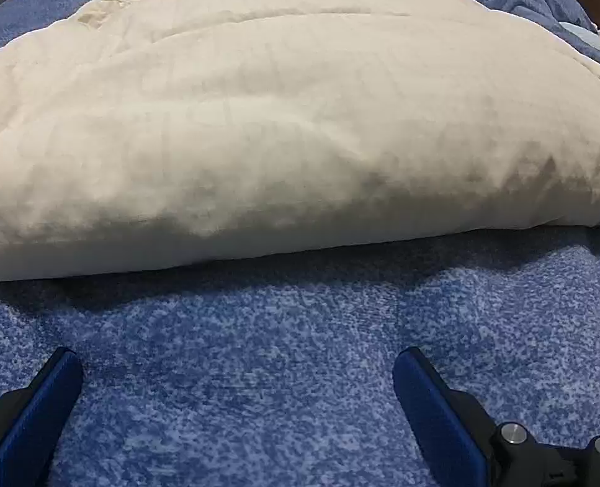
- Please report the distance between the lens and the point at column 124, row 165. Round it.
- I'd estimate 10 cm.
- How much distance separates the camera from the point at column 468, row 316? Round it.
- Looks like 12 cm.
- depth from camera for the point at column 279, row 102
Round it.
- Roughly 11 cm from the viewpoint.
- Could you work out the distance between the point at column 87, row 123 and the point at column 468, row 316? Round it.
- It comes to 13 cm.
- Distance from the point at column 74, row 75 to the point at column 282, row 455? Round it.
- The distance is about 14 cm.
